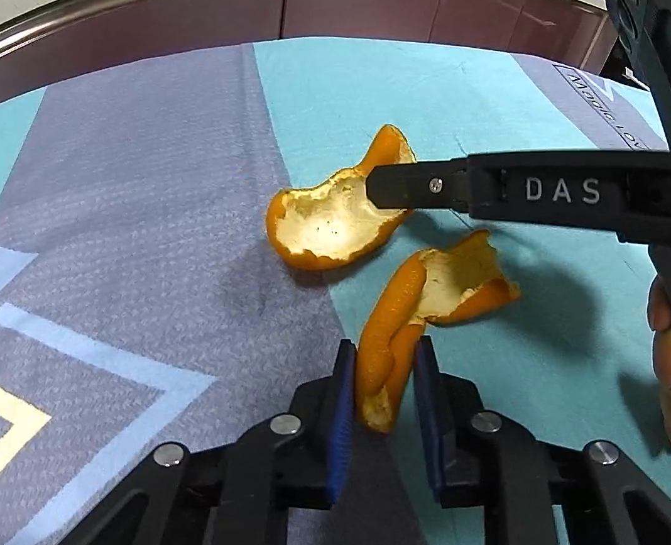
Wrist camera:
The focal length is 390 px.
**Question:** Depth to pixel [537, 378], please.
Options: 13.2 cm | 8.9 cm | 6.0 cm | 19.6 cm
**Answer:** 13.2 cm

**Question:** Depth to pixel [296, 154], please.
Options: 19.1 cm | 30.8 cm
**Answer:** 19.1 cm

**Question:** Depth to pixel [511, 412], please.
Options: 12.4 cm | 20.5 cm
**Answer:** 12.4 cm

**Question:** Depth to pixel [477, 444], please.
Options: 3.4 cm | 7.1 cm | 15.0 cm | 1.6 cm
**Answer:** 7.1 cm

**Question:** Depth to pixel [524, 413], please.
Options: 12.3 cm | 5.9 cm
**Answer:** 12.3 cm

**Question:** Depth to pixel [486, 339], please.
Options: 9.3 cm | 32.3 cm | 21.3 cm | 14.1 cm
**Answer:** 14.1 cm

